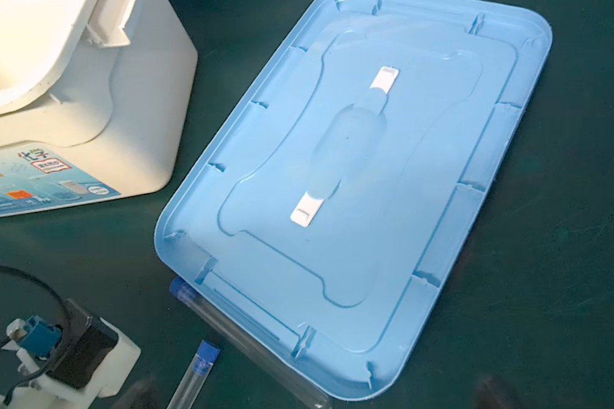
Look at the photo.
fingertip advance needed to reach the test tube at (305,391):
12.6 centimetres.
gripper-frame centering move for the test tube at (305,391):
Right 0.1 centimetres, down 17.3 centimetres.
